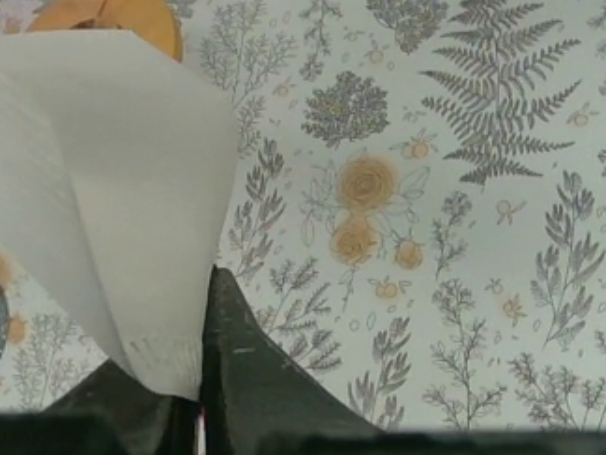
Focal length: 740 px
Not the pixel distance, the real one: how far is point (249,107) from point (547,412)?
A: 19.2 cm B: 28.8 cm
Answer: B
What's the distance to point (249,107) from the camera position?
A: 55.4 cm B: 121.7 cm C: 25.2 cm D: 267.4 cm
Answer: A
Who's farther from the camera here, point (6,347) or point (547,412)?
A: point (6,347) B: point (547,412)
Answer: A
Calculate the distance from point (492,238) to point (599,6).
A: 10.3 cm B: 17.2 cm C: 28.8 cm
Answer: B
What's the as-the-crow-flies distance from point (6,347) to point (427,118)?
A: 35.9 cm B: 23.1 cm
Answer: A
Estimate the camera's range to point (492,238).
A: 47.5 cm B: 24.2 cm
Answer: A
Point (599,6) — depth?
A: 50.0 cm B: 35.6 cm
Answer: A
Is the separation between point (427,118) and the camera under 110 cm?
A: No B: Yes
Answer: B
